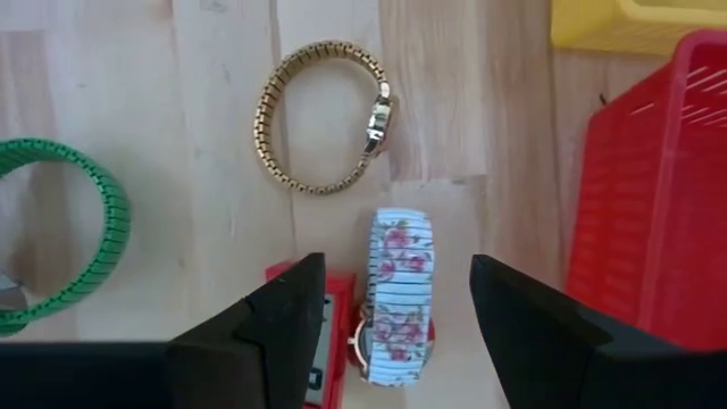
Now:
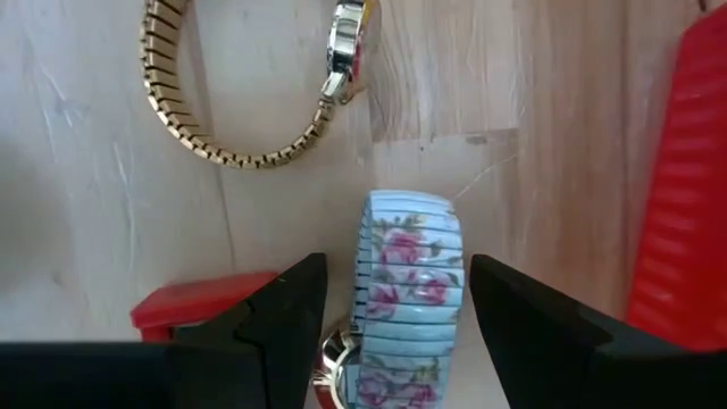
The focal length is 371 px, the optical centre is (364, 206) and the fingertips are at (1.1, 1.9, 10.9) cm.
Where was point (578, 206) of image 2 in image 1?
[528, 227]
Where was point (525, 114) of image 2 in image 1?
[491, 166]
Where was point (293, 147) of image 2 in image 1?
[344, 182]
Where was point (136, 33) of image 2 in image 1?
[254, 112]
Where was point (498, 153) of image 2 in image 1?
[472, 191]
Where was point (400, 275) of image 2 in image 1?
[396, 254]
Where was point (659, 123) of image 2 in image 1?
[580, 174]
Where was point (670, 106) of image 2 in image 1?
[585, 163]
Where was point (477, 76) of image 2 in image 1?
[459, 142]
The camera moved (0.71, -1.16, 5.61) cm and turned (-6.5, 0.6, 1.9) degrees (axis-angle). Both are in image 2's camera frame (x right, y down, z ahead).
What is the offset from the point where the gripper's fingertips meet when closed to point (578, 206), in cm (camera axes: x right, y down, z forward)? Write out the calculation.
Same point in image 1: (528, 227)
Lens distortion: small
With the camera's turn undone = (528, 227) rotated by (6.5, -0.6, -1.9) degrees = (523, 180)
Parallax in x = 523 - 578 = -55 px
Pixels from centre = 523 - 364 = 159 px
Depth = (focal length · move right - pixels from centre · move ahead) / parallax = (371 · 0.71 - 159 · 5.61) / (-55) = (263.41 - 891.99) / (-55) = -628.58 / (-55) = 11.4 cm
Right of the camera = (x - centre x) · depth / focal length = (578 - 364) · 11.4 / 371 = 6.6 cm
Down from the camera = (y - centre y) · depth / focal length = (206 - 206) · 11.4 / 371 = 0.0 cm
From the fingertips = (right, down, depth) - fingertips = (6.6, 0.0, 11.4) - (1.1, 1.9, 10.9) = (5.5, -1.9, 0.5) cm
Between the fingers? no
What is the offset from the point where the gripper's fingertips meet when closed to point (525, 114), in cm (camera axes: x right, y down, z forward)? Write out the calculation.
Same point in image 1: (491, 166)
Lens distortion: small
With the camera's turn undone = (491, 166) rotated by (6.5, -0.6, -1.9) degrees = (487, 119)
Parallax in x = 487 - 525 = -38 px
Pixels from centre = 487 - 364 = 123 px
Depth = (focal length · move right - pixels from centre · move ahead) / parallax = (371 · 0.71 - 123 · 5.61) / (-38) = (263.41 - 690.03) / (-38) = -426.62 / (-38) = 11.2 cm
Right of the camera = (x - centre x) · depth / focal length = (525 - 364) · 11.2 / 371 = 4.9 cm
Down from the camera = (y - centre y) · depth / focal length = (114 - 206) · 11.2 / 371 = -2.8 cm
From the fingertips = (right, down, depth) - fingertips = (4.9, -2.8, 11.2) - (1.1, 1.9, 10.9) = (3.8, -4.7, 0.3) cm
Between the fingers? no
